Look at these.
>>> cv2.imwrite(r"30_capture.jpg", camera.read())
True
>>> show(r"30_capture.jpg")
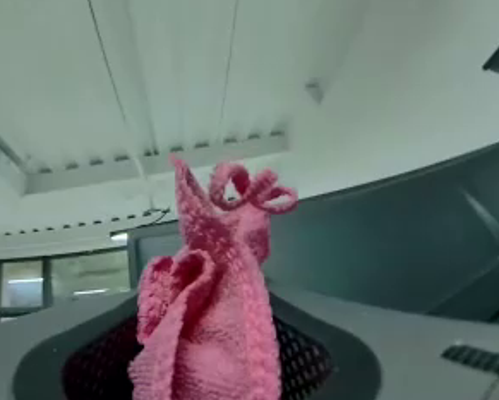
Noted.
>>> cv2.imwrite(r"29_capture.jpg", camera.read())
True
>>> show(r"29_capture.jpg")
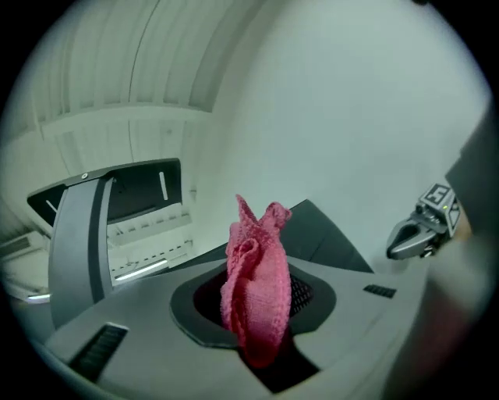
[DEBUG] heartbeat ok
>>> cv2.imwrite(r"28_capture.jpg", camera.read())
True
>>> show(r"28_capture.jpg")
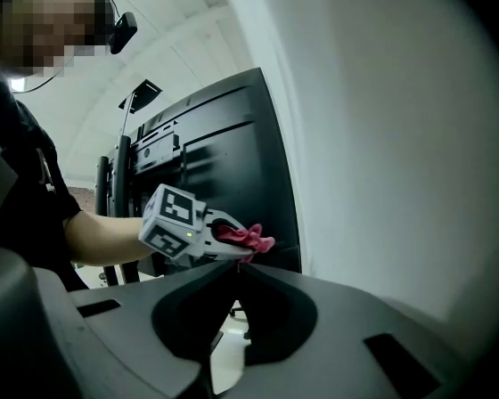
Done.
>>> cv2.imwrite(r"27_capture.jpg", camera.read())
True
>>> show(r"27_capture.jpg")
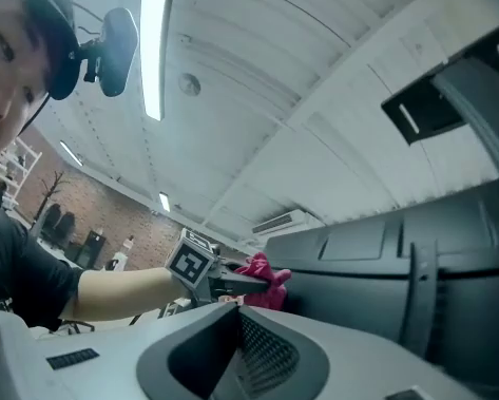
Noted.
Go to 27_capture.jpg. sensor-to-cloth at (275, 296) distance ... 28 centimetres
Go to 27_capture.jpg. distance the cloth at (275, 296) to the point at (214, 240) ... 403 centimetres
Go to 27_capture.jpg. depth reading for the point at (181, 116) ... 164 centimetres
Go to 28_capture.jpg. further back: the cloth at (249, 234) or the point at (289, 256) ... the point at (289, 256)
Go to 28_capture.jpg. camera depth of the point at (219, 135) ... 34 centimetres
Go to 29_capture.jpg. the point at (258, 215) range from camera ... 72 centimetres
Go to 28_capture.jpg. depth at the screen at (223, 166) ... 33 centimetres
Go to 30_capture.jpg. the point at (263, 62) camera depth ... 148 centimetres
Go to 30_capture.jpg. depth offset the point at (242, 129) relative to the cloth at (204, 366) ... 198 centimetres
